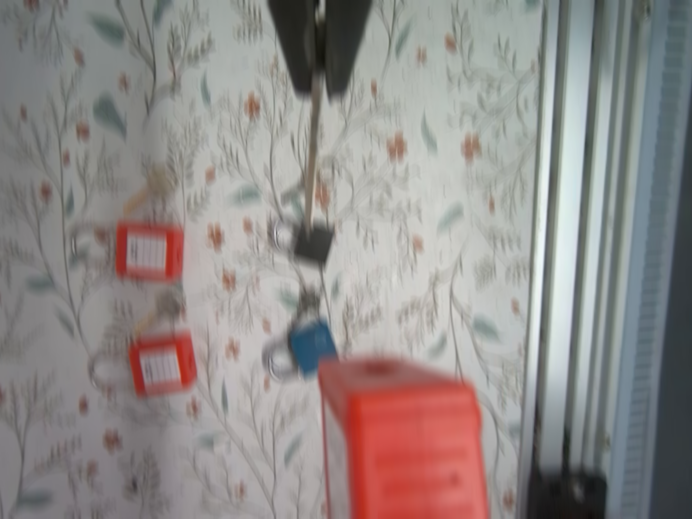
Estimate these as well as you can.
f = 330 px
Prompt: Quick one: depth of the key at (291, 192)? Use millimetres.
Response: 273 mm

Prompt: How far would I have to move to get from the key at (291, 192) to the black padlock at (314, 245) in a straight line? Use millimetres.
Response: 46 mm

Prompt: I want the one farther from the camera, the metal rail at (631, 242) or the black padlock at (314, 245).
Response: The metal rail

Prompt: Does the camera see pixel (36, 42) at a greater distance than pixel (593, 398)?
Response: No

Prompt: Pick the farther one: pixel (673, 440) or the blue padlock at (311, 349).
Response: Pixel (673, 440)

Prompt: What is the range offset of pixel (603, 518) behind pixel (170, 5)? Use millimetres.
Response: 88 mm

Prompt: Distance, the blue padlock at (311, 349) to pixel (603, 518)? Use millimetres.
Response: 326 mm

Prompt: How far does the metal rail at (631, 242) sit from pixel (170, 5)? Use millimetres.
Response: 431 mm

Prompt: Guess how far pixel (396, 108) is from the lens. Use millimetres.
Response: 277 mm

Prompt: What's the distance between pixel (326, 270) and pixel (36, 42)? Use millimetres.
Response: 284 mm

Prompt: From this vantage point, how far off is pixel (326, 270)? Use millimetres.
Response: 284 mm

